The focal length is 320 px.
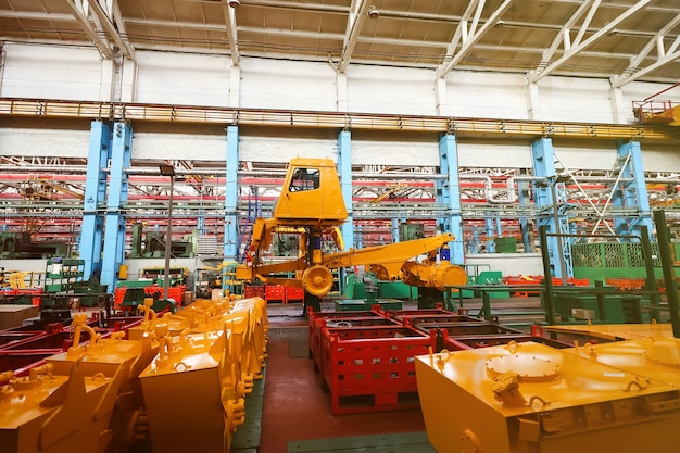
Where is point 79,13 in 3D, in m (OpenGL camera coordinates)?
(-8.70, 7.12, -10.60)

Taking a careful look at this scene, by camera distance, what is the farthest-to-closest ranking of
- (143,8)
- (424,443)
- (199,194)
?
1. (199,194)
2. (143,8)
3. (424,443)

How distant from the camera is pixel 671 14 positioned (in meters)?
14.1

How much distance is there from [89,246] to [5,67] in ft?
27.6

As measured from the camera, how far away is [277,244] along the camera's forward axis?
1335 cm

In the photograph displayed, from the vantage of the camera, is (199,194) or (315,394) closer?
(315,394)

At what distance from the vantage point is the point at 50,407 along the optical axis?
1.38 m

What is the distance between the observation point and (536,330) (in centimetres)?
336

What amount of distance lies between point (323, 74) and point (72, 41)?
10.7m

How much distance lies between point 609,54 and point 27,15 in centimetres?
2553

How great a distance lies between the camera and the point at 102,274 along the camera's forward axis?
11797 millimetres

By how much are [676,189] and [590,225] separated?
157 inches

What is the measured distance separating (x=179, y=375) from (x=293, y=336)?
474 cm

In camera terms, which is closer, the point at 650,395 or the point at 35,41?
the point at 650,395

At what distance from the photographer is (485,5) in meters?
13.2

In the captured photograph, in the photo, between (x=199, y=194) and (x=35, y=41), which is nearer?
(x=35, y=41)

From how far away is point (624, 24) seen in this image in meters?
14.5

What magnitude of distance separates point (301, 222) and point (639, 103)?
65.6 ft

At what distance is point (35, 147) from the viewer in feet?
41.0

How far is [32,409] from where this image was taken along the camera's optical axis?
4.42 ft

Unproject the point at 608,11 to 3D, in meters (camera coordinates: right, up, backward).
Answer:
(11.90, 9.52, -14.04)

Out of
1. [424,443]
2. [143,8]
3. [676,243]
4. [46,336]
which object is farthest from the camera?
[143,8]

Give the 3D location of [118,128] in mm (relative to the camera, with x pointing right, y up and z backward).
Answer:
(-8592, 3800, -12328)
